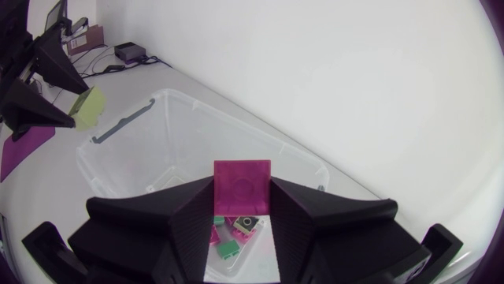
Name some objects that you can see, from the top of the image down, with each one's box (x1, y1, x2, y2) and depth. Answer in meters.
- clear plastic bin: [77, 89, 329, 280], 0.310 m
- green toy block: [217, 240, 239, 260], 0.235 m

